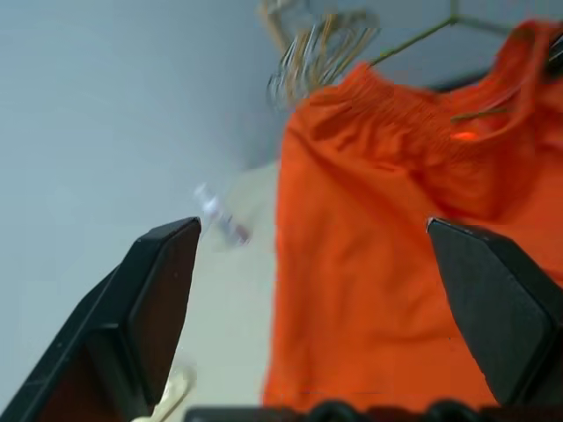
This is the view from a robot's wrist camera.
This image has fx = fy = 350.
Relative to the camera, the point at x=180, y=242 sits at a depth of 8.6 cm.
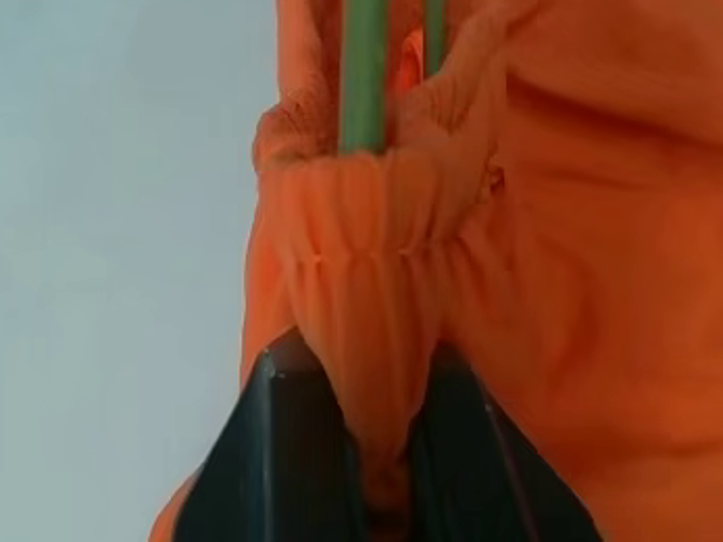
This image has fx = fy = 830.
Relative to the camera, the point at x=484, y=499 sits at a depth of 6.7 cm.
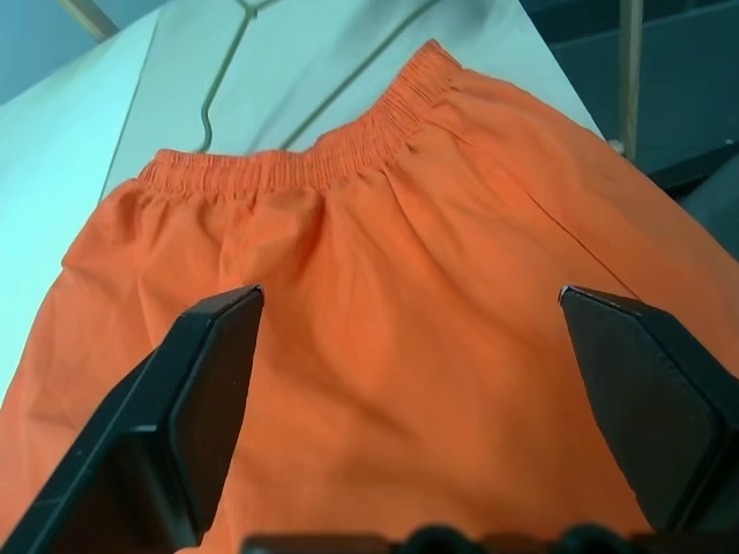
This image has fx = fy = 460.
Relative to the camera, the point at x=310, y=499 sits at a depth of 16.1 cm.
